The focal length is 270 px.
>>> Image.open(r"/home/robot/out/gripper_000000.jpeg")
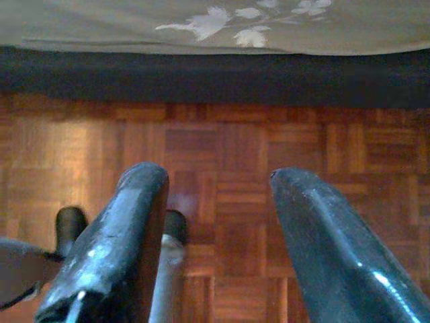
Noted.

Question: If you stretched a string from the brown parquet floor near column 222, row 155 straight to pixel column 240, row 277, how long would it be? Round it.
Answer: 0.31 m.

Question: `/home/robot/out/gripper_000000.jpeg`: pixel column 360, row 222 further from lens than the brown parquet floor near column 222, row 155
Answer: No.

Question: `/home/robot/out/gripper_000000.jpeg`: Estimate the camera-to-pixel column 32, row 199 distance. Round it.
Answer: 0.66 m.

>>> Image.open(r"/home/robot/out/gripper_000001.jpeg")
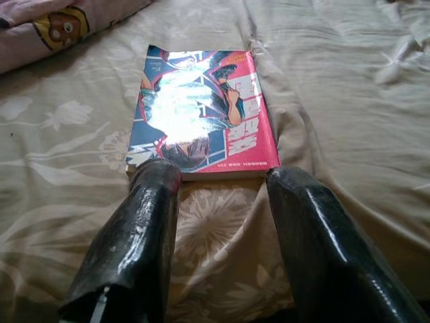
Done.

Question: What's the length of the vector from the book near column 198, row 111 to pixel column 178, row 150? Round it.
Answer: 0.05 m.

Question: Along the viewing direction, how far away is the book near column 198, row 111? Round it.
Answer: 0.27 m.

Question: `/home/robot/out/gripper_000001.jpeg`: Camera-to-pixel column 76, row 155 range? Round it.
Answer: 0.24 m.

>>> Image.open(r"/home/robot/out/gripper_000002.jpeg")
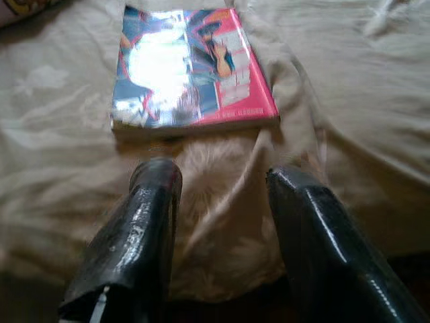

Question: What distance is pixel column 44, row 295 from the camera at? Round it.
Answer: 0.19 m.

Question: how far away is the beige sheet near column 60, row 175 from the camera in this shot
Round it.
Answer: 0.19 m.

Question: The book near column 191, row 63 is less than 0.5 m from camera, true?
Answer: Yes.

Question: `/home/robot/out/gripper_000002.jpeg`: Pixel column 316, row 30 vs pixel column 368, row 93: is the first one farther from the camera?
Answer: Yes.

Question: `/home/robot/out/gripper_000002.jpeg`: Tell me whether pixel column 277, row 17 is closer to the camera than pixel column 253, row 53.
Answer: No.

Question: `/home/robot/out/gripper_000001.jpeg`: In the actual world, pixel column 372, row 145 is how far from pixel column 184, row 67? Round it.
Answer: 0.22 m.

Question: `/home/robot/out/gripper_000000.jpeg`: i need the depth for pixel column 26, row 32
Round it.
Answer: 0.36 m.

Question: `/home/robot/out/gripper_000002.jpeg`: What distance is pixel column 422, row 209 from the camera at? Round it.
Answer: 0.23 m.

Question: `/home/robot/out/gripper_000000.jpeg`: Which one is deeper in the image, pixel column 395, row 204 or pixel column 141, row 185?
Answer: Pixel column 395, row 204.

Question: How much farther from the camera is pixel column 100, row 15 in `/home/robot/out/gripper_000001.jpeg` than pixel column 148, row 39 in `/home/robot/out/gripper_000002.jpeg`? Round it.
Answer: 0.07 m.

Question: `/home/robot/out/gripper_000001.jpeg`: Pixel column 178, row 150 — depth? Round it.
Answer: 0.24 m.

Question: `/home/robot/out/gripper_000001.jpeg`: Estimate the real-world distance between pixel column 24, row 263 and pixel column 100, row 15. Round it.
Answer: 0.30 m.

